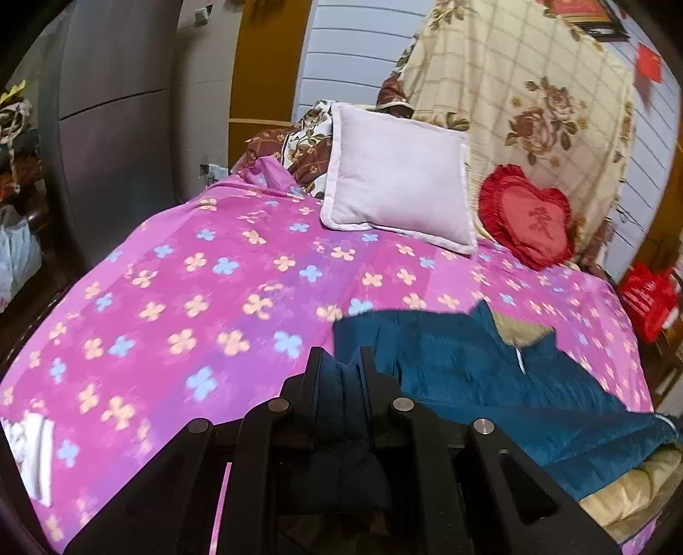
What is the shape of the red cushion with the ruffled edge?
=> Heart-shaped
What depth does the camera see the point at (x=191, y=267) at?
=> 39.6 cm
in the picture how much farther away the point at (x=144, y=310) is than the point at (x=435, y=438)
=> 25.7 cm
Compared with the teal quilted jacket at pixel (x=491, y=376), is the pink flowered sheet at pixel (x=192, y=299) closer to the camera?
=> nope
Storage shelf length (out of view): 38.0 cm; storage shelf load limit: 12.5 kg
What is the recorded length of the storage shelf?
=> The recorded length of the storage shelf is 38.0 cm.
Is the separation between the pillow at pixel (x=397, y=175) and the camera under 30 cm?
=> nope
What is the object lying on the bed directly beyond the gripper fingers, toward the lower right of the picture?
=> A dark teal padded jacket
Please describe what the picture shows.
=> The picture shows a bed with a pink flowered cover on which cushions and a dark teal jacket are lying, with black gripper fingers in the foreground.
